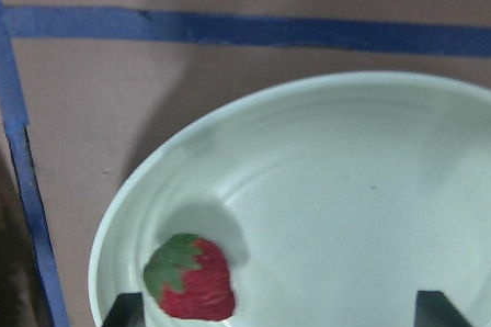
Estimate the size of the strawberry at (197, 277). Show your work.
Real size ≈ 3.4 cm
Opposite edges: (144, 277), (229, 277)
Size in pixels = 229 - 144 = 85 px
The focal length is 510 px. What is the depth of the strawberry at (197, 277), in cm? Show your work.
Distance = focal length × real size / size in pixels = 510 × 3.4 / 85 = 20.4 cm
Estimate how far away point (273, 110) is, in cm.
15.8
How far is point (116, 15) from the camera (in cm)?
16.3
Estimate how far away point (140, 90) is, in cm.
17.6
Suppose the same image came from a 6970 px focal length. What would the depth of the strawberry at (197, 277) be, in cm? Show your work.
Distance = focal length × real size / size in pixels = 6970 × 3.4 / 85 = 278.8 cm
